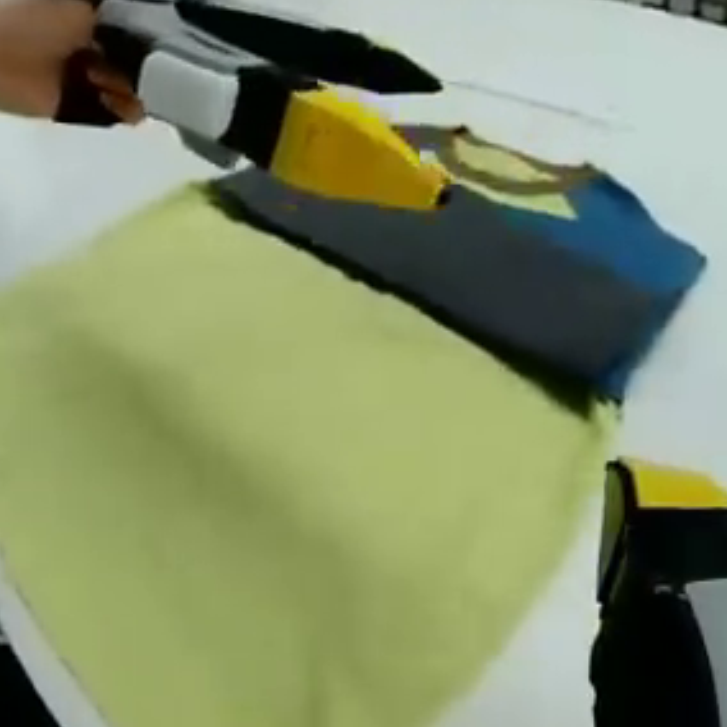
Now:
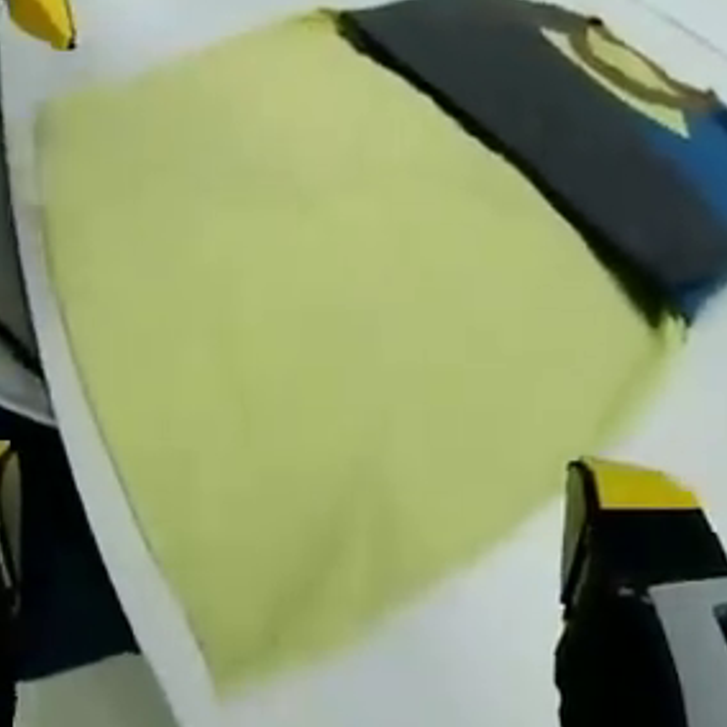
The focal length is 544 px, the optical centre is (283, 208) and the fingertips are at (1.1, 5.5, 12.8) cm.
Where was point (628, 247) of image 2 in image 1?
[537, 346]
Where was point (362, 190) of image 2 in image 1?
[258, 362]
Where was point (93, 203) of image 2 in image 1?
[2, 414]
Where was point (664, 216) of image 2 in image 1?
[566, 303]
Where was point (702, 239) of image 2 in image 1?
[611, 312]
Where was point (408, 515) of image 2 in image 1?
[383, 667]
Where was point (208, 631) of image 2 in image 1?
out of view
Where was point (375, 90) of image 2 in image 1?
[253, 256]
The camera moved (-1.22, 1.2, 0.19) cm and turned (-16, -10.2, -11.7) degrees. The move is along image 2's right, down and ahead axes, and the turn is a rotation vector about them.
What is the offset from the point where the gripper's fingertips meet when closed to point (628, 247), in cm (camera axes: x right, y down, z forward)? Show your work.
Same point in image 1: (537, 346)
Lens distortion: too large to triangulate
Depth ~ 22.6 cm
Right of the camera ~ 16.8 cm
Down from the camera ~ 1.9 cm
From the fingertips = (right, down, depth) - fingertips = (16.8, 1.9, 22.6) - (1.1, 5.5, 12.8) = (15.7, -3.6, 9.8) cm
Between the fingers? no
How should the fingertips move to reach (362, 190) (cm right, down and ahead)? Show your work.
Same point in image 1: (258, 362)
Lens distortion: too large to triangulate
Depth ~ 28.2 cm
Right of the camera = (x - centre x) * depth / focal length = (362 - 283) * 28.2 / 544 = 4.1 cm
Down from the camera = (y - centre y) * depth / focal length = (190 - 208) * 28.2 / 544 = -0.9 cm
From the fingertips = (right, down, depth) - fingertips = (4.1, -0.9, 28.2) - (1.1, 5.5, 12.8) = (3.0, -6.4, 15.4) cm
Between the fingers? no
